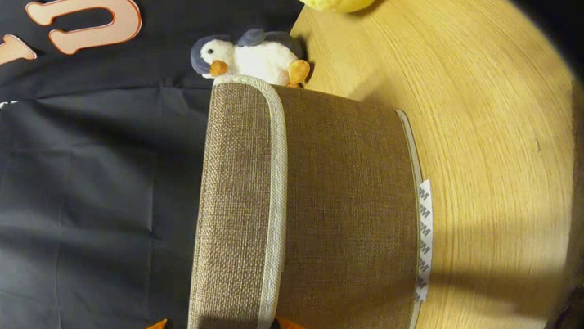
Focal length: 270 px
Question: Estimate the real-world distance between the small penguin plush @ (x=253, y=57) and the brown woven storage box @ (x=352, y=217). Tell me briefly.
Answer: roughly 402 millimetres

Question: From where this photo was taken, how far away is the small penguin plush @ (x=253, y=57)? Tell me briefly.
Answer: Roughly 465 millimetres from the viewpoint.

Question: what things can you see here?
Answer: there's a penguin plush, a brown woven box, a white strip, part of something yellow, orange letters on black fabric and a wooden surface.

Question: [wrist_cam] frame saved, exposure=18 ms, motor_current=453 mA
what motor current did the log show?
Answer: the log showed a motor current of 453 mA.

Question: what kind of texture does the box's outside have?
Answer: a coarse, burlap-like weave

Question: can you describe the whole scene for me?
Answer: a brown fabric box with pale trim sits on a light wood surface, with a stuffed penguin right by it. black cloth fills the left side, with orange letter shapes in the upper corner. a bit of something yellow pokes in at the top, and orange tips show at the bottom edge.

